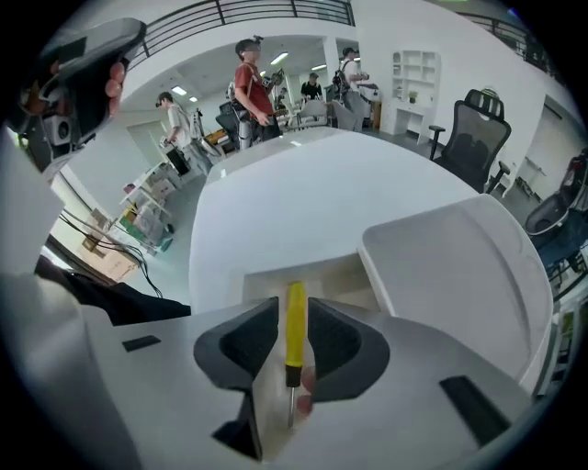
How far into the scene is the spot at (310,134), counting from the camera? Use cm. -> 56.3 centimetres
How far into the scene is the spot at (211,134), counting from the camera? Use cm. -> 598.8 centimetres
How far into the scene is the spot at (221,135), counting from the camera? Use cm. -> 558.2 centimetres
How far into the scene is the spot at (399,129), counting from the camera? Use cm. -> 223.6 centimetres
